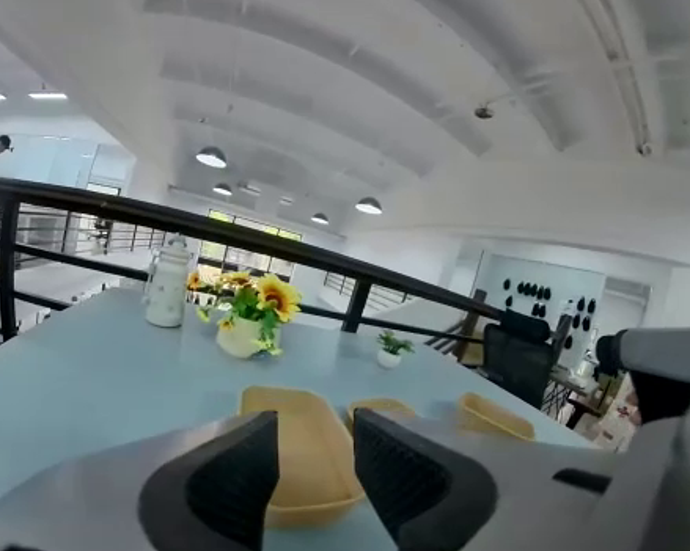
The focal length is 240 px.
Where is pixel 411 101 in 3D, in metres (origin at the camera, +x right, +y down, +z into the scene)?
(1.046, -2.650, 3.218)

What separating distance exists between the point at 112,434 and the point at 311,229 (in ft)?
23.008

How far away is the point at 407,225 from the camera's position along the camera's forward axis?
5.229m

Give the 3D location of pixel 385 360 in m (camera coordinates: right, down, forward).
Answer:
(0.109, 0.218, 0.591)

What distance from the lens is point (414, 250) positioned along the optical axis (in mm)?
5154

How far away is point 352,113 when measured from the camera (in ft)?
12.373

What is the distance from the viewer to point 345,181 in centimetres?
579.9

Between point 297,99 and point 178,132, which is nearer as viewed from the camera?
point 297,99

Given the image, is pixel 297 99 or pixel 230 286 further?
pixel 297 99

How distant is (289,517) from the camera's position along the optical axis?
0.121 metres

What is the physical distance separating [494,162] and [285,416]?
502.2cm

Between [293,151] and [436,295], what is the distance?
5.016 meters

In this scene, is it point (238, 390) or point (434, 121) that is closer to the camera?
point (238, 390)

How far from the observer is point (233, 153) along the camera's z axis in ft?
16.369

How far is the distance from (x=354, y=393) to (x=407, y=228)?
5.155 m

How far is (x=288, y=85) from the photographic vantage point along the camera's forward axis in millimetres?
3287

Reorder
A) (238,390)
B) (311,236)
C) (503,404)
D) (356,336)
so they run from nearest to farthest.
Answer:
(238,390)
(503,404)
(356,336)
(311,236)

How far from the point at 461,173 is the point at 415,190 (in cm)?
110.2

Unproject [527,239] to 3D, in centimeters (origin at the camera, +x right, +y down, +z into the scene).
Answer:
(275.8, -58.7, 321.5)

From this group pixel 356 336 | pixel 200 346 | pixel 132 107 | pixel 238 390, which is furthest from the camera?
pixel 132 107

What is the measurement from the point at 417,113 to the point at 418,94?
0.414 meters

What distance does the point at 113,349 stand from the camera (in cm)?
26.4

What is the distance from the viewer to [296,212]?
675.9cm
